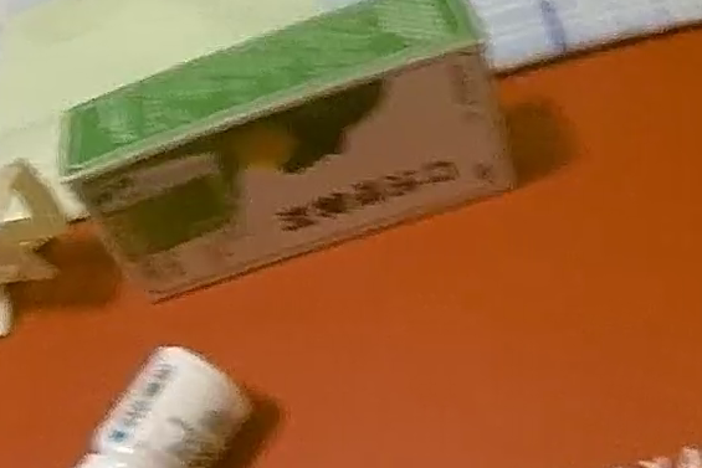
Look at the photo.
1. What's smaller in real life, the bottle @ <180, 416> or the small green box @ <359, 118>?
The bottle.
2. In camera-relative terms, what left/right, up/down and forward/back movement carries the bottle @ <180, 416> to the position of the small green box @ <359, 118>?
4 cm right, 8 cm up, 2 cm forward.
